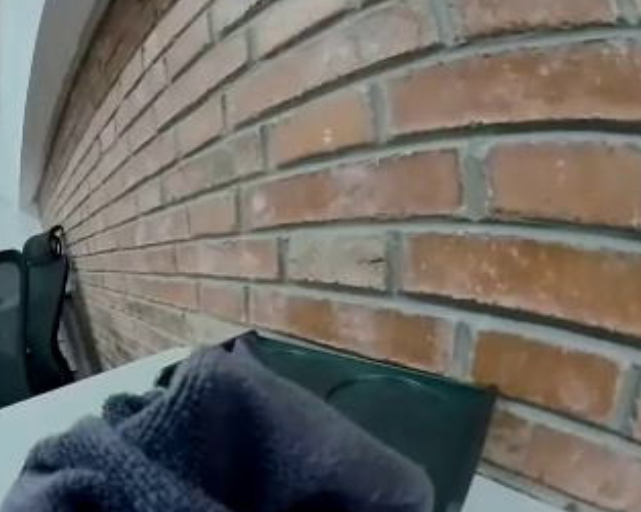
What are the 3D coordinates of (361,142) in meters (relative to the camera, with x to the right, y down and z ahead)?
(0.036, -0.092, 0.270)

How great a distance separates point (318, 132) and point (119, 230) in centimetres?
58.0

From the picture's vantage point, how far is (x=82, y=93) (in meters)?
0.67

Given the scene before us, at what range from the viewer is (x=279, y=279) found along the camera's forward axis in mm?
347

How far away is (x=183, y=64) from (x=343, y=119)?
0.28 m

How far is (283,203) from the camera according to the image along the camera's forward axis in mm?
329

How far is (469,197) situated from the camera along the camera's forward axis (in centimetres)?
22.7

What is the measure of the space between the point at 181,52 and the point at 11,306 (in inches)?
31.60

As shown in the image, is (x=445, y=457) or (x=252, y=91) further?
(x=252, y=91)

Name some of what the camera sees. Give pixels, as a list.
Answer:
- cloth (211,500)

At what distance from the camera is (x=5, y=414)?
235 millimetres

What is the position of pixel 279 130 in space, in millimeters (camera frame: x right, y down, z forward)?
(-35, -127, 317)

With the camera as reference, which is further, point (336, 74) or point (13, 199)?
point (13, 199)

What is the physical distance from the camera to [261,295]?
36.8cm

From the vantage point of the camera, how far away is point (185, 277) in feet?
1.57

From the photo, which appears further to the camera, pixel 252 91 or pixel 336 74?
pixel 252 91

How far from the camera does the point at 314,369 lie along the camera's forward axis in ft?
0.88

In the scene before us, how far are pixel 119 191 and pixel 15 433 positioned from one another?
547 millimetres
